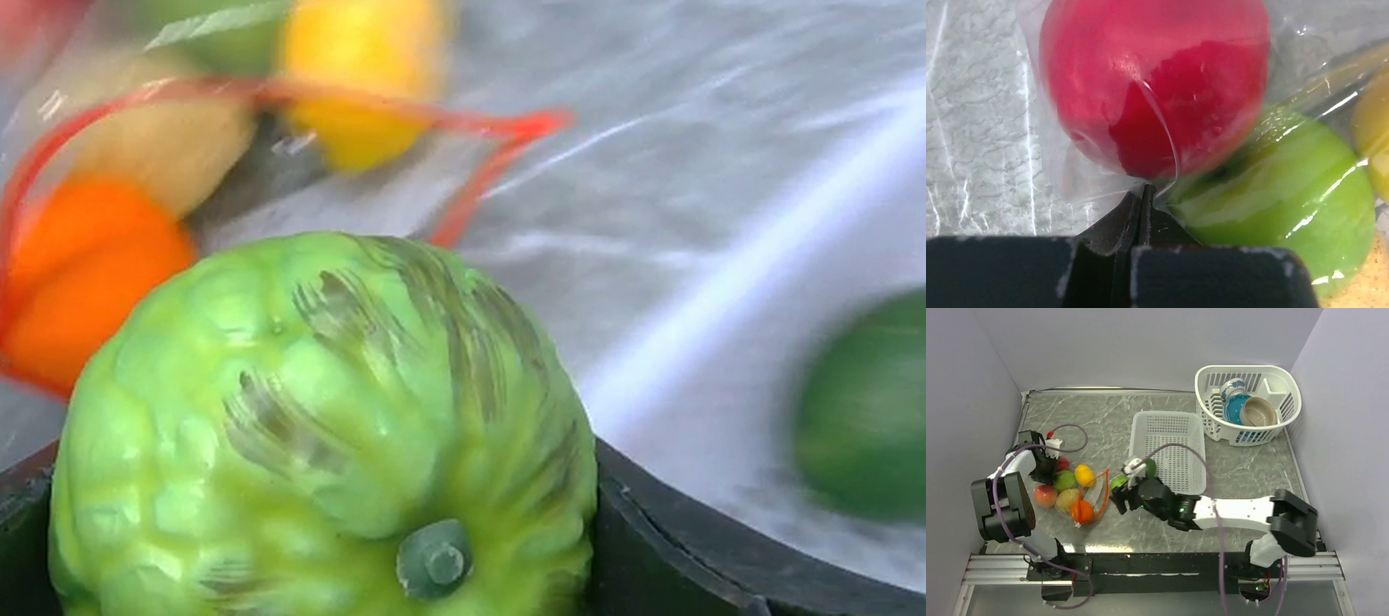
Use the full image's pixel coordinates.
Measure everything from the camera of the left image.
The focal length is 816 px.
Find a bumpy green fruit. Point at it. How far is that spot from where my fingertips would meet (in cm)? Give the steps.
Where the fingertips would meet: pixel (336, 431), depth ≈ 14.9 cm
Bumpy green fruit: pixel (329, 511), depth ≈ 8.8 cm
Ahead = object depth - fingertip depth = 8.8 - 14.9 = -6.1 cm
Right of the fingertips ≈ 0.1 cm
Down from the fingertips ≈ 0.1 cm
Distance = √(ahead² + right² + down²) = √((-6.1)² + 0.1² + 0.1²) = 6.1 cm
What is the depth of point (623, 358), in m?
0.31
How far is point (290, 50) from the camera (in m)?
0.30
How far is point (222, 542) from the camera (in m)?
0.09
